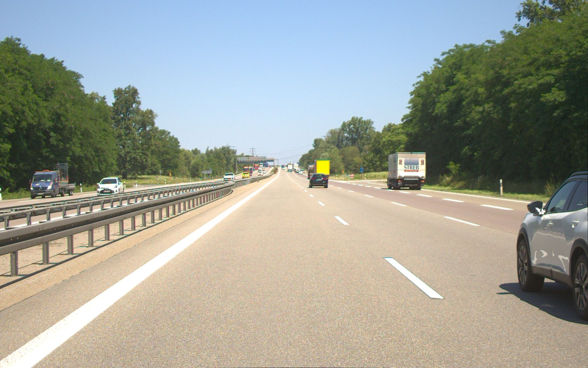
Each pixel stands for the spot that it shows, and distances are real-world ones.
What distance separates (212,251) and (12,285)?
5.91 m

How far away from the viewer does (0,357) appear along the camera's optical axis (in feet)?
28.2

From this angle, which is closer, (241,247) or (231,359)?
(231,359)

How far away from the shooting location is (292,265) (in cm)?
1708

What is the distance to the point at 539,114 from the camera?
7939 cm

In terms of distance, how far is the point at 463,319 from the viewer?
11.0 meters

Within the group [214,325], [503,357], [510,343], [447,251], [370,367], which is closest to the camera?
[370,367]

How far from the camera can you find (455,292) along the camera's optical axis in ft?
44.3

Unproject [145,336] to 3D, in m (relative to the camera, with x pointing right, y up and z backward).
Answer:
(-1.37, -1.44, -9.79)

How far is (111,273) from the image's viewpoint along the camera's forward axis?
1557 cm

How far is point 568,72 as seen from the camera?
2753 inches

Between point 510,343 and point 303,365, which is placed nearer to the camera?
point 303,365

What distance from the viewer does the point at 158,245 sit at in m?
21.4

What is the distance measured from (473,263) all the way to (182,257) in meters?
5.06

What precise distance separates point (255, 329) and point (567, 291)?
367cm

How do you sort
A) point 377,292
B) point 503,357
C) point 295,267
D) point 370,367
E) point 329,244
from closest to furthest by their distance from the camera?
point 370,367
point 503,357
point 377,292
point 295,267
point 329,244

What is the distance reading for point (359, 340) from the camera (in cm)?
962

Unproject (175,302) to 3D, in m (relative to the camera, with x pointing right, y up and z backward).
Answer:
(-1.36, -1.42, -12.26)

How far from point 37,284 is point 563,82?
62339 millimetres

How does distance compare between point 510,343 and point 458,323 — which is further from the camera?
point 458,323

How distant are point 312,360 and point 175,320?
2711mm

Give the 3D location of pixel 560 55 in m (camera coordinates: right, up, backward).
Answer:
(18.37, 8.46, -71.66)

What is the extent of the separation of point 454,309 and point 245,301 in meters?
2.43
